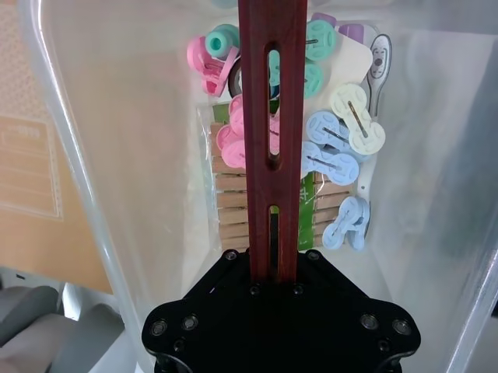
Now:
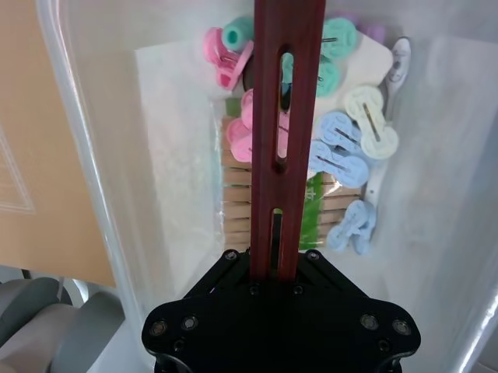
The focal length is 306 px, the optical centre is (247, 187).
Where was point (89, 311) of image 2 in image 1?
[89, 323]
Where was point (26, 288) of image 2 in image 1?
[28, 295]
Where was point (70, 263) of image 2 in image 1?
[83, 270]
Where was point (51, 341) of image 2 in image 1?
[50, 347]
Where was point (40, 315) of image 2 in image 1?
[37, 322]
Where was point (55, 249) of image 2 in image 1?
[72, 255]
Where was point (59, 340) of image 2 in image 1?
[58, 346]
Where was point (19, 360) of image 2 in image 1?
[19, 361]
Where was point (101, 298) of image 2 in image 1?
[100, 310]
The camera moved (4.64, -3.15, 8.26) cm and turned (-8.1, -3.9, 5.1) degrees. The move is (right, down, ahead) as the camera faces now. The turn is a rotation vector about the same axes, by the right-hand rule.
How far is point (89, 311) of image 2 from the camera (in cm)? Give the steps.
In image 1: (89, 323)
Lens distortion: small
With the camera's turn undone = (89, 323) rotated by (8.1, 3.9, -5.1) degrees = (132, 282)
Disparity in x = 132 - 89 = 43 px
Pixels from centre = 132 - 247 = -115 px
Depth = (focal length × move right - pixels from centre × move ahead) / disparity = (306 × 4.64 - (-115) × 8.26) / 43 = (1419.84 - (-949.9)) / 43 = 2369.74 / 43 = 55.1 cm
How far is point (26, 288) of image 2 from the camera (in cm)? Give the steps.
In image 1: (28, 295)
Lens distortion: small
With the camera's turn undone = (28, 295) rotated by (8.1, 3.9, -5.1) degrees = (74, 261)
Disparity in x = 74 - 26 = 48 px
Pixels from centre = 74 - 247 = -173 px
Depth = (focal length × move right - pixels from centre × move ahead) / disparity = (306 × 4.64 - (-173) × 8.26) / 48 = (1419.84 - (-1428.98)) / 48 = 2848.82 / 48 = 59.4 cm
